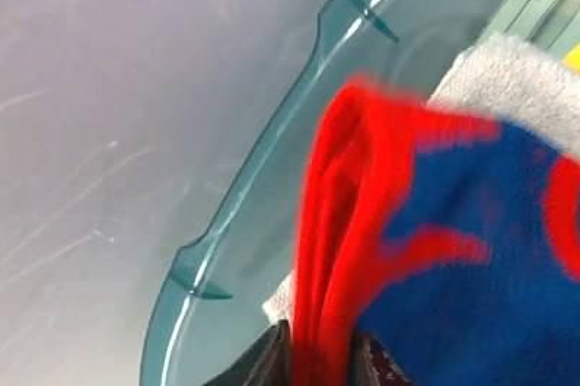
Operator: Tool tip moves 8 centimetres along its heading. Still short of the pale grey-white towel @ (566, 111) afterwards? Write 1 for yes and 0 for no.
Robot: 0
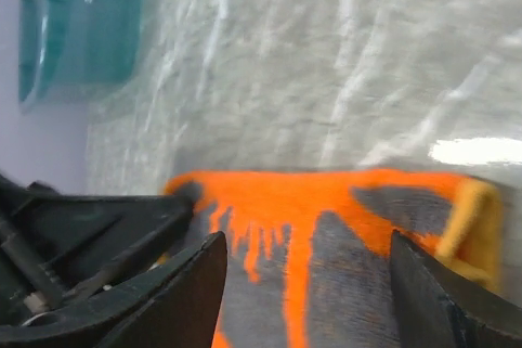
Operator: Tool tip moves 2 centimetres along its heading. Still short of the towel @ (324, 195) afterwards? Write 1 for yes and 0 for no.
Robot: 1
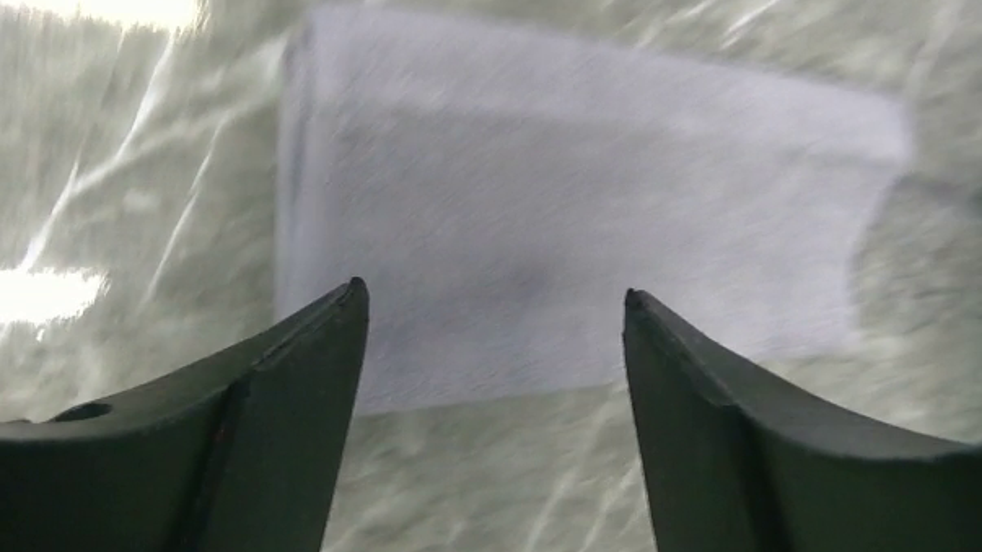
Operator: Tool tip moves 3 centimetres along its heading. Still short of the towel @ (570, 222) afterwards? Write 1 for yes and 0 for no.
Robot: 1
